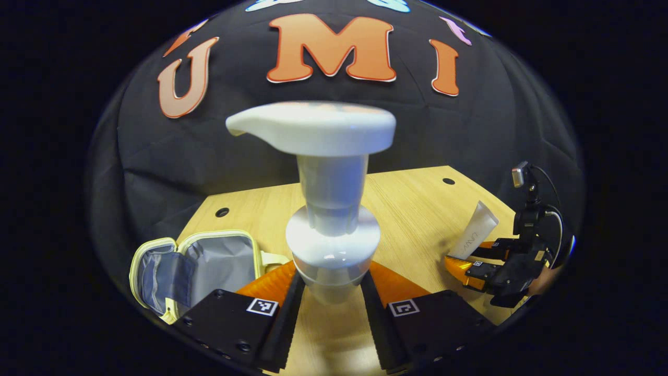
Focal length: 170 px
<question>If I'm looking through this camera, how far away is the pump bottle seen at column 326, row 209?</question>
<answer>~0.068 m.</answer>
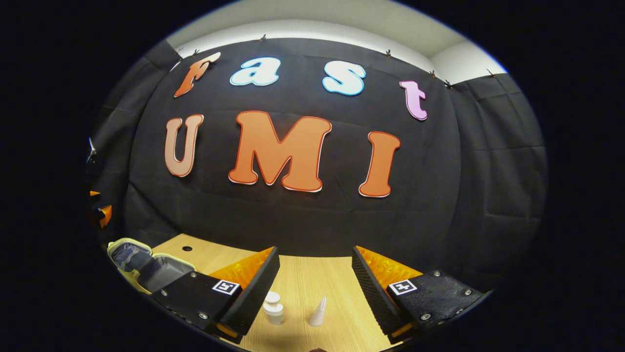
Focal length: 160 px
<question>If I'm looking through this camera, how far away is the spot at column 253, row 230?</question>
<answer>~0.614 m.</answer>
